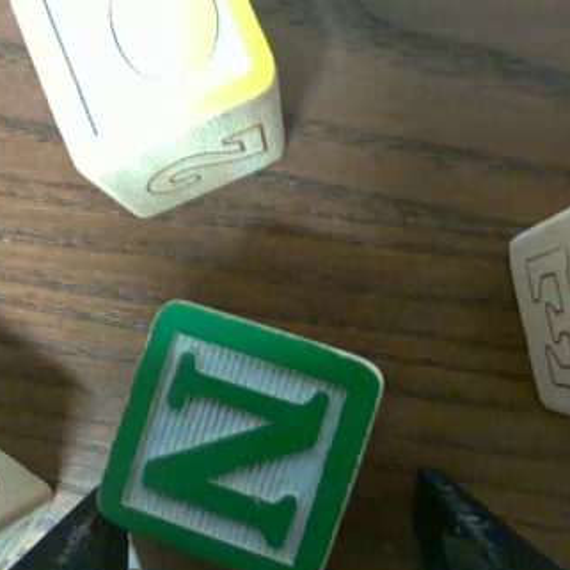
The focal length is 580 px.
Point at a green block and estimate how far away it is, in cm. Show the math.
Position in the image: (254, 400)
Edges: (202, 556), (277, 330)
Apparent size = sqrt((277 - 202)^2 + (556 - 330)^2) = 238 px
Physical size: about 3.1 cm
Distance = focal length * physical size / apparent size = 580 * 3.1 / 238 = 7.6 cm
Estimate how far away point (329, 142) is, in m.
0.103
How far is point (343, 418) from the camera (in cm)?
7.3
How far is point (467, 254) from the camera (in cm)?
10.0
